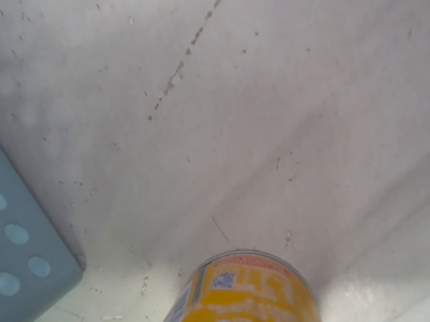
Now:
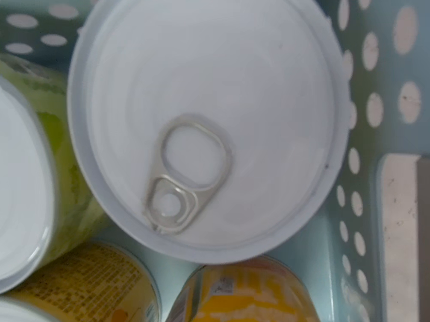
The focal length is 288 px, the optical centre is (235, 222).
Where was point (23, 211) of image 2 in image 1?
out of view
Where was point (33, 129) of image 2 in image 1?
out of view
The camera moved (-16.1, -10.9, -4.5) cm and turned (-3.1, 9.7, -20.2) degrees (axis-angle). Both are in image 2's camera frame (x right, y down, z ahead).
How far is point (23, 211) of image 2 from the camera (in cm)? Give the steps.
In image 1: out of view, so can't triangulate
Depth by eye ~ 8.7 cm
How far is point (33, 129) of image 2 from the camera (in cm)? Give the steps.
In image 1: out of view, so can't triangulate
Depth by eye ~ 7.9 cm
